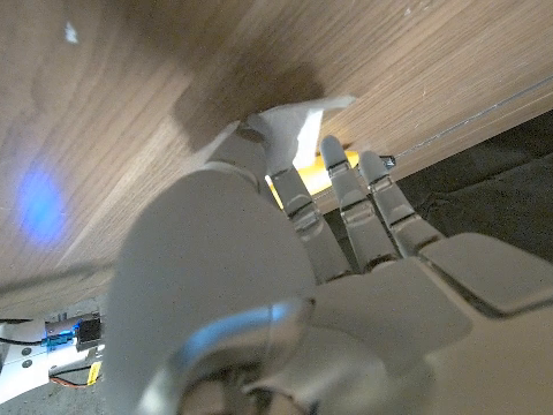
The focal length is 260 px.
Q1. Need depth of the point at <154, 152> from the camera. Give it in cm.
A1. About 16.7 centimeters.

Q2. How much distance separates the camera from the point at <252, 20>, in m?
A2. 0.101 meters or so.

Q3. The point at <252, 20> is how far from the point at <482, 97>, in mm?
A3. Straight line: 286 millimeters.

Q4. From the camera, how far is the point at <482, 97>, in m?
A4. About 0.260 meters from the camera.

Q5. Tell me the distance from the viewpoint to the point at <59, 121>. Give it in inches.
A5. About 4.8 inches.

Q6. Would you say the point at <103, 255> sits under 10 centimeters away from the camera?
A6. No.

